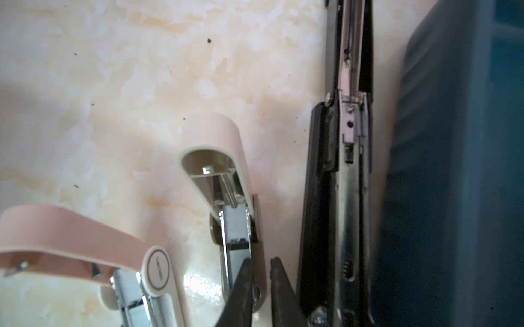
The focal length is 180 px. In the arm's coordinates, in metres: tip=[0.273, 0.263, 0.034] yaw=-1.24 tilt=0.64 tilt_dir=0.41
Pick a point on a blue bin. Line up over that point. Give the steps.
Blue bin: pixel (453, 169)
Where the gripper would land: (259, 259)
Offset right in the picture: about 0.070 m
Offset up in the picture: about 0.043 m
Picture right, in the arm's axes = (cos(yaw), sin(yaw)) = (cos(-1.24), sin(-1.24)) = (0.325, -0.946)
Picture up, in the arm's axes = (-sin(yaw), cos(yaw)) = (0.946, 0.325)
Move = offset right * picture right + offset up * picture up = 0.070 * (0.325, -0.946) + 0.043 * (0.946, 0.325) = (0.063, -0.052) m
Goal = tip + move = (0.273, 0.263) + (0.063, -0.052) = (0.336, 0.211) m
Length of the move = sqrt(0.063^2 + (-0.052)^2) = 0.082 m
Lined up before moving (within 0.02 m)? 0.082 >= 0.02, so no
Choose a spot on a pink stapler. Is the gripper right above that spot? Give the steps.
Pink stapler: pixel (71, 234)
Where the gripper would land: (259, 259)
Offset right in the picture: about -0.070 m
Offset up in the picture: about 0.021 m
Picture right, in the arm's axes = (cos(yaw), sin(yaw)) = (cos(-1.24), sin(-1.24)) = (0.325, -0.946)
Picture up, in the arm's axes = (-sin(yaw), cos(yaw)) = (0.946, 0.325)
Move = offset right * picture right + offset up * picture up = -0.070 * (0.325, -0.946) + 0.021 * (0.946, 0.325) = (-0.003, 0.073) m
Goal = tip + move = (0.273, 0.263) + (-0.003, 0.073) = (0.270, 0.336) m
Length of the move = sqrt((-0.003)^2 + 0.073^2) = 0.073 m
Lined up (within 0.02 m)? 0.073 >= 0.02, so no
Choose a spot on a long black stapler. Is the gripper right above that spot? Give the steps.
Long black stapler: pixel (337, 198)
Where the gripper would land: (259, 259)
Offset right in the picture: about 0.042 m
Offset up in the picture: about 0.033 m
Picture right, in the arm's axes = (cos(yaw), sin(yaw)) = (cos(-1.24), sin(-1.24)) = (0.325, -0.946)
Picture up, in the arm's axes = (-sin(yaw), cos(yaw)) = (0.946, 0.325)
Move = offset right * picture right + offset up * picture up = 0.042 * (0.325, -0.946) + 0.033 * (0.946, 0.325) = (0.045, -0.029) m
Goal = tip + move = (0.273, 0.263) + (0.045, -0.029) = (0.318, 0.234) m
Length of the move = sqrt(0.045^2 + (-0.029)^2) = 0.054 m
Lined up (within 0.02 m)? 0.054 >= 0.02, so no
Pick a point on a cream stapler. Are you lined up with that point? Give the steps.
Cream stapler: pixel (227, 198)
Where the gripper would land: (259, 259)
Offset right in the picture: about -0.016 m
Offset up in the picture: about 0.033 m
Picture right, in the arm's axes = (cos(yaw), sin(yaw)) = (cos(-1.24), sin(-1.24)) = (0.325, -0.946)
Picture up, in the arm's axes = (-sin(yaw), cos(yaw)) = (0.946, 0.325)
Move = offset right * picture right + offset up * picture up = -0.016 * (0.325, -0.946) + 0.033 * (0.946, 0.325) = (0.026, 0.026) m
Goal = tip + move = (0.273, 0.263) + (0.026, 0.026) = (0.299, 0.289) m
Length of the move = sqrt(0.026^2 + 0.026^2) = 0.037 m
Lined up (within 0.02 m)? 0.037 >= 0.02, so no
